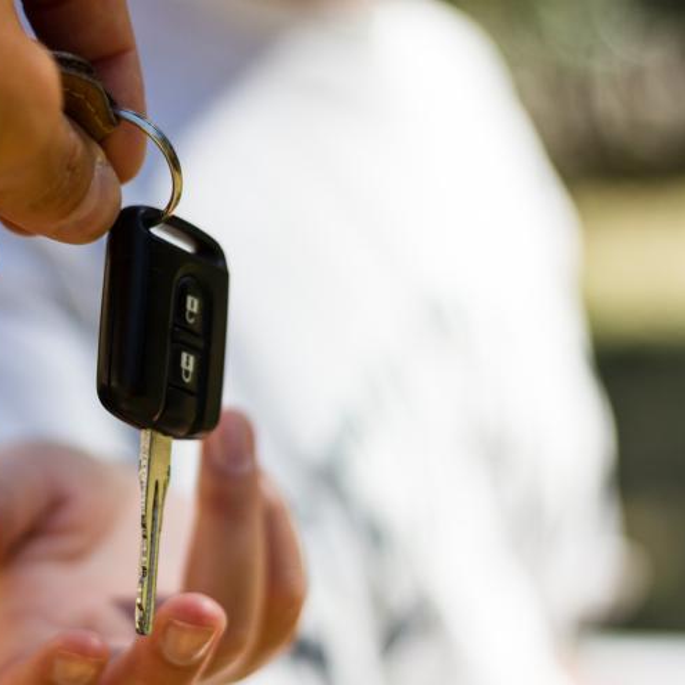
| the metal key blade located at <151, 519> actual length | 43 millimetres |
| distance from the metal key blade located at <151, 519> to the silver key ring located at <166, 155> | 78 millimetres |
